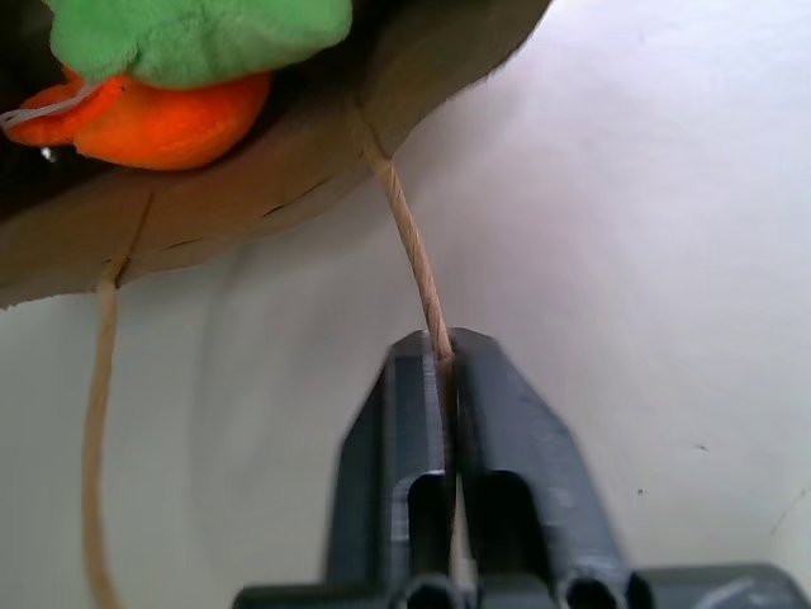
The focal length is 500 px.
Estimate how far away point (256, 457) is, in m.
0.14
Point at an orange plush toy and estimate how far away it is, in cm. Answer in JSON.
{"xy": [131, 123], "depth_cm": 13.6}
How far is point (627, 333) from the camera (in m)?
0.13
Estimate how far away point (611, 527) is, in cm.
6.2
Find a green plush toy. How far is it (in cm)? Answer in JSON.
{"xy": [167, 43], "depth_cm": 12.0}
